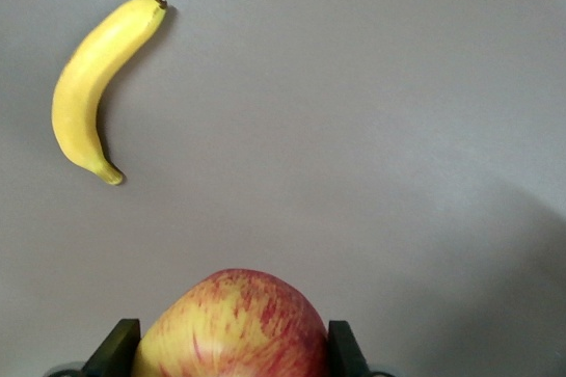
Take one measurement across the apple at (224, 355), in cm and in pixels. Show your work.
Physical size ~ 6.3 cm
Edges: (136, 355), (327, 355)
Size in the image = 327 - 136 = 191 px
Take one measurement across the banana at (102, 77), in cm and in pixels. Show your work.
Physical size ~ 16.3 cm
Edges: (80, 166), (122, 4)
Size in the image = sqrt((122 - 80)**2 + (166 - 4)**2) = 167 px
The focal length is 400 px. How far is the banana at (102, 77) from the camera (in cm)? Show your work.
Distance from the camera = focal length * physical size / size in the image = 400 * 16.3 / 167 = 39.0 cm
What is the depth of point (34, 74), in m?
0.418
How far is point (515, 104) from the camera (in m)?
0.404
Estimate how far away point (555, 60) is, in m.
0.394
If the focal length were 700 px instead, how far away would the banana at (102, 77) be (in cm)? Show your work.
Distance from the camera = focal length * physical size / size in the image = 700 * 16.3 / 167 = 68.3 cm
